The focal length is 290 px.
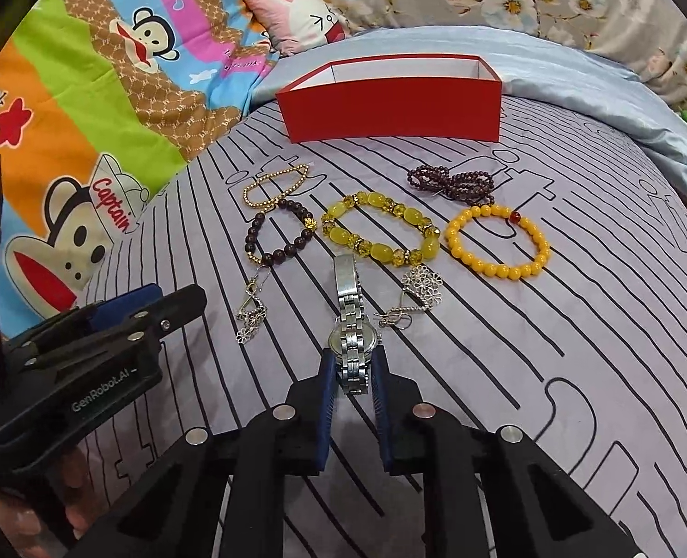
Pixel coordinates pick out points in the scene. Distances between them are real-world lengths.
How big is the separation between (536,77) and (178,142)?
1.988 ft

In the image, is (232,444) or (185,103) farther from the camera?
(185,103)

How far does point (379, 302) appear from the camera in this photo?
0.15 metres

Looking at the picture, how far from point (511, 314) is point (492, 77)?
25.8 cm

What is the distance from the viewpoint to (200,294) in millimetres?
146

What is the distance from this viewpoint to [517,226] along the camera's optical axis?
16.0 centimetres

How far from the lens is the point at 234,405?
0.13 m

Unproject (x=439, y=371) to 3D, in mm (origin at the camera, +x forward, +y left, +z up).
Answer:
(120, -43, -42)

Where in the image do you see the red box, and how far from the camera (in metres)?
[390, 108], 0.237 metres

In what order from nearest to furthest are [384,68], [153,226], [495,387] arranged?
[495,387] < [153,226] < [384,68]

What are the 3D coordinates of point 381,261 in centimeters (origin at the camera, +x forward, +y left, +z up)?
(16.5, -2.2, 1.0)

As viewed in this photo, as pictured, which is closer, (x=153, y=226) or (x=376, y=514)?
(x=376, y=514)

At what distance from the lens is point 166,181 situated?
0.35 m

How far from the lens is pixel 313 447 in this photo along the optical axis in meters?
0.07

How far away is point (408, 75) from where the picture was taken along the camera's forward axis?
33.7cm

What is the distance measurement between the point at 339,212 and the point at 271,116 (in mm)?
316

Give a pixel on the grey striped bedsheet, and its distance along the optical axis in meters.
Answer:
(538, 369), 0.106 meters

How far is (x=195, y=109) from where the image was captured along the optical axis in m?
0.42
